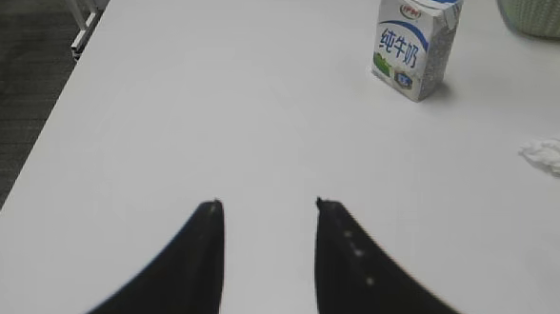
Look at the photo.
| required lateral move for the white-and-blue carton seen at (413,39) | Right |
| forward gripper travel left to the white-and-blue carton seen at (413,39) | 32.2 cm |
